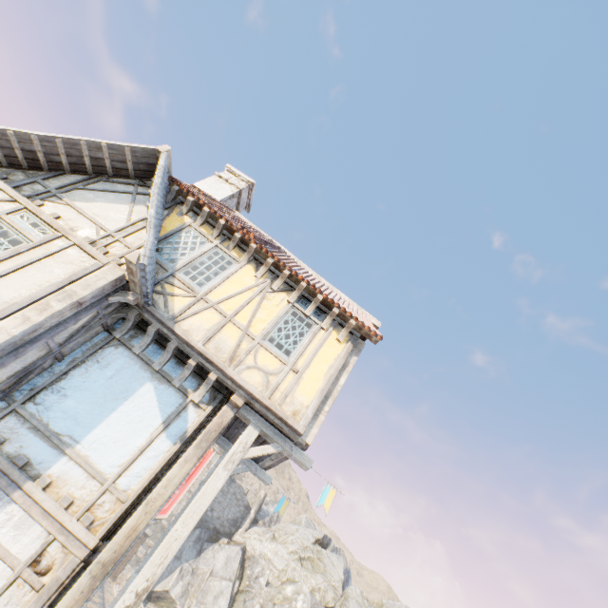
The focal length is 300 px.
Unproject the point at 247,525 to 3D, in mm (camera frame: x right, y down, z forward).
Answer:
(-6920, 27158, 37219)

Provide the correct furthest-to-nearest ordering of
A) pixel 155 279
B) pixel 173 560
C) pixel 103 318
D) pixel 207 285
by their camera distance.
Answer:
pixel 173 560 → pixel 207 285 → pixel 155 279 → pixel 103 318

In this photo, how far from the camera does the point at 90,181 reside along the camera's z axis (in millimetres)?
7105

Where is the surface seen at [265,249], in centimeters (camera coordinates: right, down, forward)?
(-96, -137, 760)

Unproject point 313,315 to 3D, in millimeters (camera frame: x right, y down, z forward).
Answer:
(225, 296, 7566)

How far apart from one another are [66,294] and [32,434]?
7.45 feet

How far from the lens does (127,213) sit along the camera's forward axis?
691cm

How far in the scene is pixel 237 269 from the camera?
7.45 m

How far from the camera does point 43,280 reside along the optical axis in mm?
5105

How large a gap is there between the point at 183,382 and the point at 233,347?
1180 mm

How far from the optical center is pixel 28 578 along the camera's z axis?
13.0 feet

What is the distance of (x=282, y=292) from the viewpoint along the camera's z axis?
762 cm

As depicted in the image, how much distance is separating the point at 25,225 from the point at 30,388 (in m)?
2.98

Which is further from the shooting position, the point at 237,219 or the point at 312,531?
the point at 312,531

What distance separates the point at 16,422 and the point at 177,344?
2.60 meters

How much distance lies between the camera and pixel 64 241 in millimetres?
5691

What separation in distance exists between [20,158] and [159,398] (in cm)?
603

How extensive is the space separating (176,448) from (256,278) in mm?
3999

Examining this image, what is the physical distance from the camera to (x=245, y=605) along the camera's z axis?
30.6 meters

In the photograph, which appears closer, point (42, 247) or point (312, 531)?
point (42, 247)

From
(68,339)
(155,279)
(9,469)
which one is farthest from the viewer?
(155,279)

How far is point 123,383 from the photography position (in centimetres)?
569

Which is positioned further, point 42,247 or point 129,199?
point 129,199
